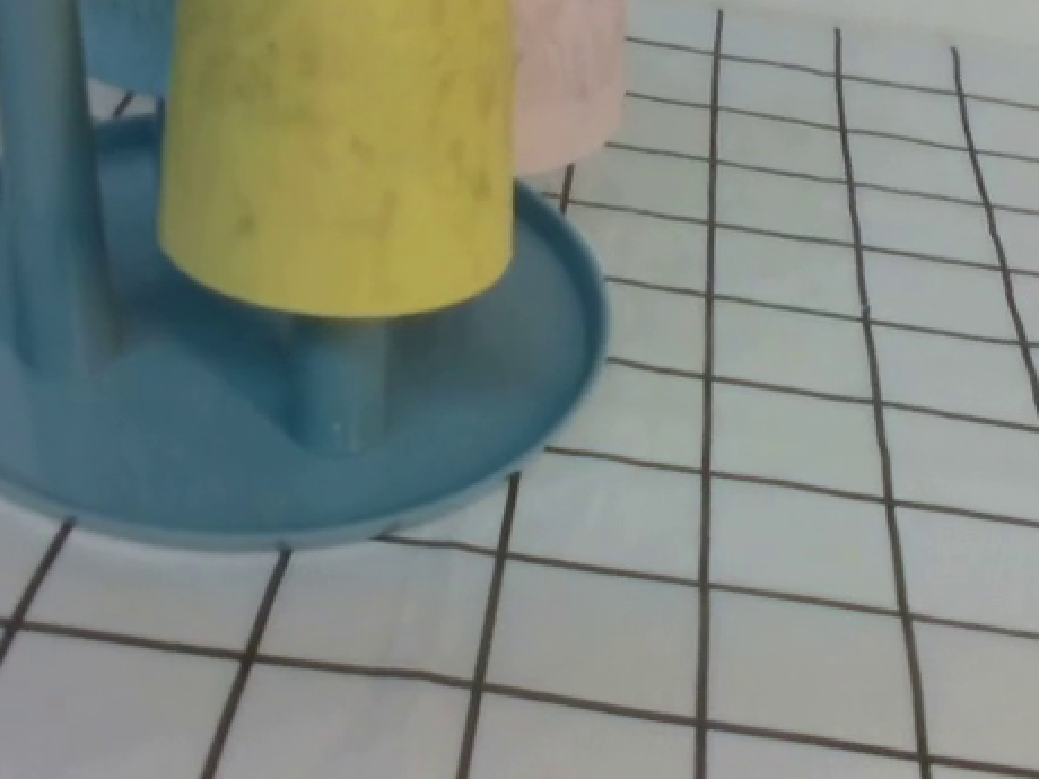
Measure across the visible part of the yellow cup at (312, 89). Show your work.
Actual size ~ 6.7 cm
Endpoints: (172, 89), (511, 89)
Size in pixels = 511 - 172 = 339 px
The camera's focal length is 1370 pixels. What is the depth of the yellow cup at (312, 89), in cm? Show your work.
Distance = focal length * actual size / size in pixels = 1370 * 6.7 / 339 = 27.1 cm
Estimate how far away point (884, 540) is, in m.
0.342
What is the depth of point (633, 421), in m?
0.364
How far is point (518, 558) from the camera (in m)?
0.321
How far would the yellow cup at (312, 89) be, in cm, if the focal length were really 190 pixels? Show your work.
Distance = focal length * actual size / size in pixels = 190 * 6.7 / 339 = 3.8 cm
